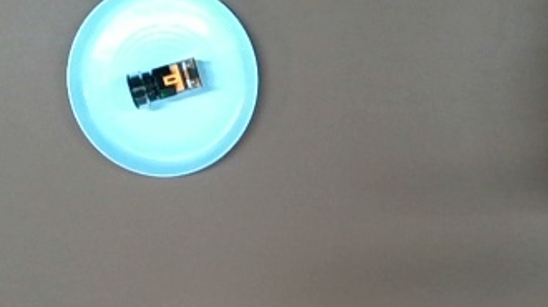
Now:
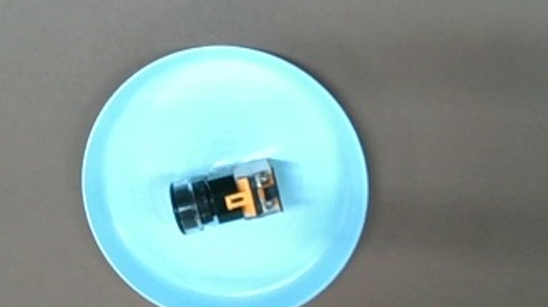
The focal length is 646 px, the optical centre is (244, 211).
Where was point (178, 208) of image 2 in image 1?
[133, 89]
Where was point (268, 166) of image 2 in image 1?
[191, 59]
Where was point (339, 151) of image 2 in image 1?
[238, 49]
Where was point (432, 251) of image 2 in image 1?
[307, 117]
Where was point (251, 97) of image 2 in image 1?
[178, 16]
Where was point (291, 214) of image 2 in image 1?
[210, 96]
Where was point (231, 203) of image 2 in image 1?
[167, 81]
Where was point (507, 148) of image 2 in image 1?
[348, 42]
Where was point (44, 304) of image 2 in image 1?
[40, 179]
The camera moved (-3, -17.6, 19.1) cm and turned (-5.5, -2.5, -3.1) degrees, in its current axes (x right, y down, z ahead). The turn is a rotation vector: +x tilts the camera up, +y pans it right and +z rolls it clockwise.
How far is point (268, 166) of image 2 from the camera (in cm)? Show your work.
In image 1: (191, 59)
Lens distortion: small
Without the rotation = (191, 59) rotated by (5.5, 2.5, 3.1) degrees = (228, -10)
Shift in y = -10 - 166 = -176 px
Pixels from centre = -10 - 211 = -221 px
Depth = (focal length · move down - pixels from centre · move ahead) / shift = (646 · (-17.6) - (-221) · 19.1) / (-176) = (-11369.6 - (-4221.1)) / (-176) = -7148.5 / (-176) = 40.6 cm
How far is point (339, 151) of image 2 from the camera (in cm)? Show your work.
In image 1: (238, 49)
Lens distortion: small
Without the rotation = (238, 49) rotated by (5.5, 2.5, 3.1) degrees = (277, -18)
Shift in y = -18 - 151 = -169 px
Pixels from centre = -18 - 211 = -229 px
Depth = (focal length · move down - pixels from centre · move ahead) / shift = (646 · (-17.6) - (-229) · 19.1) / (-169) = (-11369.6 - (-4373.9)) / (-169) = -6995.7 / (-169) = 41.4 cm
